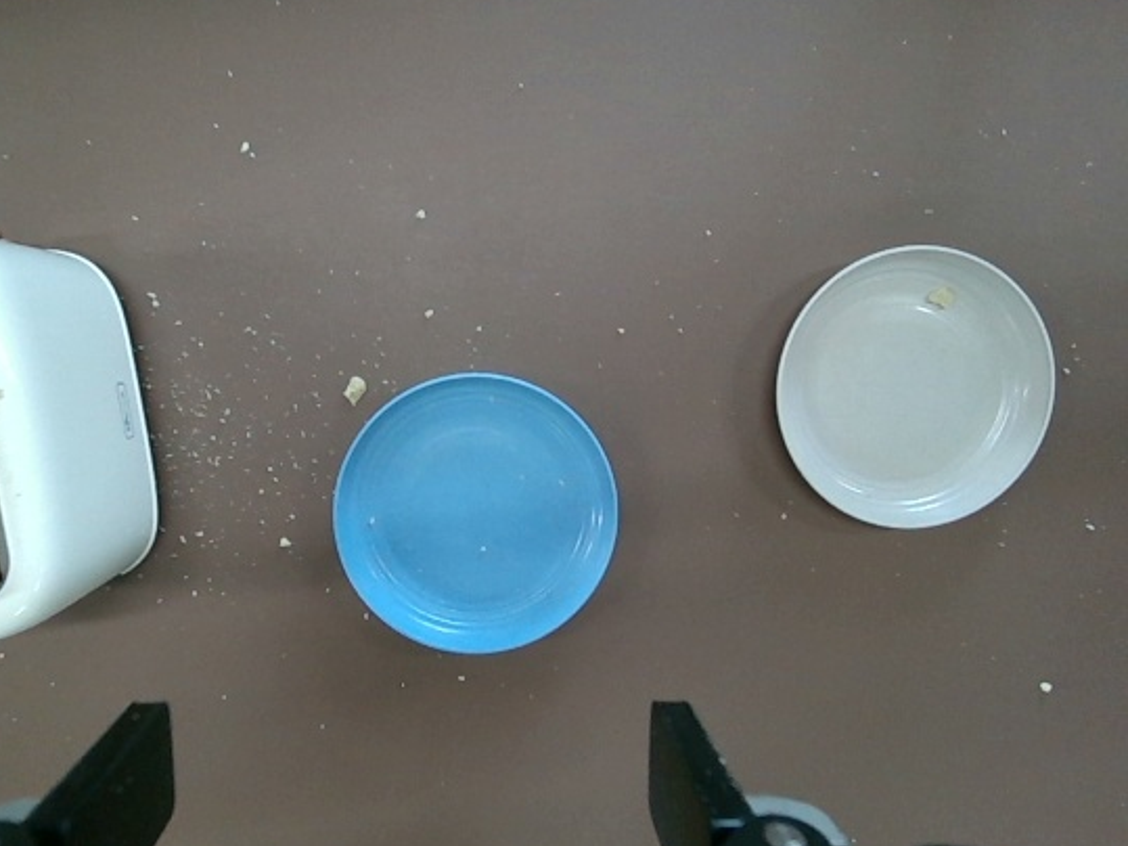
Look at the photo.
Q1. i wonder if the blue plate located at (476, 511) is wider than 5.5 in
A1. Yes

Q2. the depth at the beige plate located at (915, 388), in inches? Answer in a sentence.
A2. From the lens, the beige plate located at (915, 388) is about 22.6 in away.

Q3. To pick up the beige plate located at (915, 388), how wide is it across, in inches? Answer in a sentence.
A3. The width across the beige plate located at (915, 388) works out to 7.6 in.

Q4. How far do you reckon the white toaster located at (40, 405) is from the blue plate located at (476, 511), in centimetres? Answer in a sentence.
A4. The 3D distance between the white toaster located at (40, 405) and the blue plate located at (476, 511) comes to 28.8 cm.

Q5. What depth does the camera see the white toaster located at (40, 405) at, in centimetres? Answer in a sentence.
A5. Along the camera's viewing axis, the white toaster located at (40, 405) is 43.4 cm out.

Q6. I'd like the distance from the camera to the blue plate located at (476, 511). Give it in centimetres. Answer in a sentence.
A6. The blue plate located at (476, 511) appears at a camera distance of 58.1 cm.

